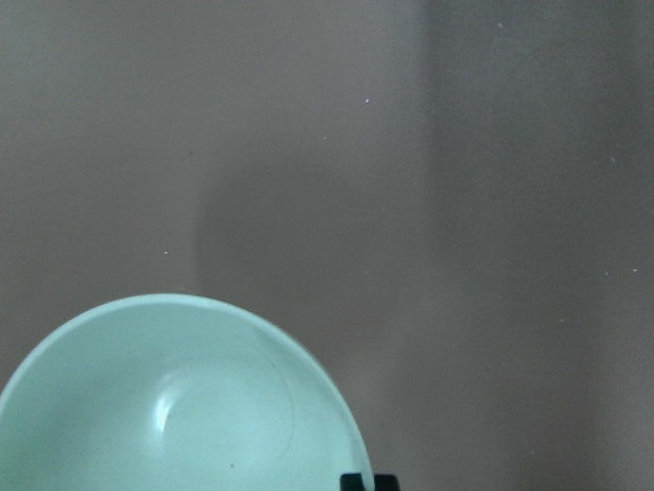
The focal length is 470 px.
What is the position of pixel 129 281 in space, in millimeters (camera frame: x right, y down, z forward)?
(-144, 27, 343)

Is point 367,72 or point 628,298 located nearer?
point 628,298

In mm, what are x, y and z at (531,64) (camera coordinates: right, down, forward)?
(111, -97, 256)

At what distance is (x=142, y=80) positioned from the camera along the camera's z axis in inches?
13.39

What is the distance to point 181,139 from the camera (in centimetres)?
32.9

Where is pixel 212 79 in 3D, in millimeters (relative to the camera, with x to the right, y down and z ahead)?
(-79, -112, 321)

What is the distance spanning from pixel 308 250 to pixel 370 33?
13.7 cm

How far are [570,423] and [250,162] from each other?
0.241m

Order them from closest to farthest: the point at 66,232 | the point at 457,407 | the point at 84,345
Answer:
the point at 84,345 < the point at 457,407 < the point at 66,232

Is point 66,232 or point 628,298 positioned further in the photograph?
point 66,232

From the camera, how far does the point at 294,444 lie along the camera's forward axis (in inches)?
7.89

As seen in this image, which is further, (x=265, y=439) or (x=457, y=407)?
(x=457, y=407)

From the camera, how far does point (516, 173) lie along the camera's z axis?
25.9cm

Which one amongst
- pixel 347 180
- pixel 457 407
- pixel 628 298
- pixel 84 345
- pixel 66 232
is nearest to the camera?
pixel 84 345

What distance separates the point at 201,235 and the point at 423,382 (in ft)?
0.566

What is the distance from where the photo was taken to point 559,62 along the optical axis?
0.252 meters

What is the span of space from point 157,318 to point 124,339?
1.6cm

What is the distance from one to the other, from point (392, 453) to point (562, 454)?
0.300 ft

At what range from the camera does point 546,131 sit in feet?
0.833

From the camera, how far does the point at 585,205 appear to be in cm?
24.8

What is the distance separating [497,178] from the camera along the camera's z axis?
26.2 centimetres

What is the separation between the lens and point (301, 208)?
0.299 metres

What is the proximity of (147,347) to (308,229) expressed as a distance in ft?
0.423
